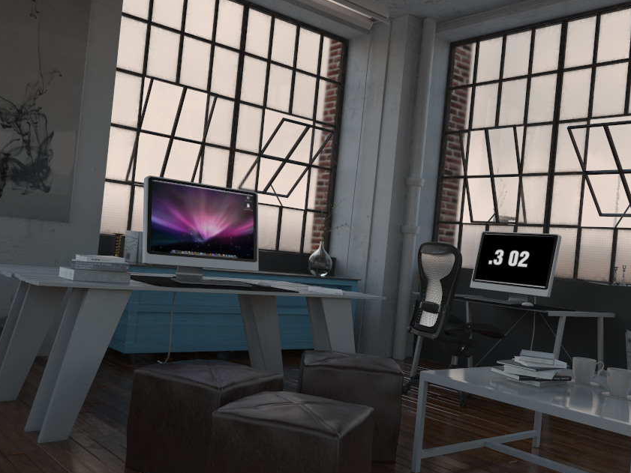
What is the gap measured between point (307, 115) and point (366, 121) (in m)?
0.60

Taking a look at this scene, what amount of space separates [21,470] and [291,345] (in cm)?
332

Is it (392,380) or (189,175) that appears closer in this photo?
(392,380)

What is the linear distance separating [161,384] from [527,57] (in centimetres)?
482

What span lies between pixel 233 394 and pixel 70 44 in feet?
11.1

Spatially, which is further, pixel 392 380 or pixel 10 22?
pixel 10 22

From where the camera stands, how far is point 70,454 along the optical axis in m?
2.75

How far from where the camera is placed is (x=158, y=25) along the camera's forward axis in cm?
561

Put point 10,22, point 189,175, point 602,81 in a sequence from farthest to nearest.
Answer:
point 189,175
point 602,81
point 10,22

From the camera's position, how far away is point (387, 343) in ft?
20.7

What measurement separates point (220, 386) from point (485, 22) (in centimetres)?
477

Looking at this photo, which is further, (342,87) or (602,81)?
(342,87)

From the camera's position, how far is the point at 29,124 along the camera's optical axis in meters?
4.67

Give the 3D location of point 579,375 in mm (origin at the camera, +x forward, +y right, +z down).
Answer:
(2974, 1191, 626)

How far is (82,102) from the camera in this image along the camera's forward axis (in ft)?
16.2

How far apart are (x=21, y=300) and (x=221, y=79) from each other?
304 centimetres

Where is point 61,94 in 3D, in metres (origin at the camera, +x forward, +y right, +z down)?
(4.80, -1.82, -1.02)

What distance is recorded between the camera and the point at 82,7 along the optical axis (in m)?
4.88

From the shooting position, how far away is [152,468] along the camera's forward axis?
8.42ft

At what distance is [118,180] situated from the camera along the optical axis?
545 cm

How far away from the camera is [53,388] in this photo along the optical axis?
306 centimetres

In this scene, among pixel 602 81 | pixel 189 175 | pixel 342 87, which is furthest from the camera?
pixel 342 87

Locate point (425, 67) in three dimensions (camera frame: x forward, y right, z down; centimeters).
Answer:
(633, 104, -160)
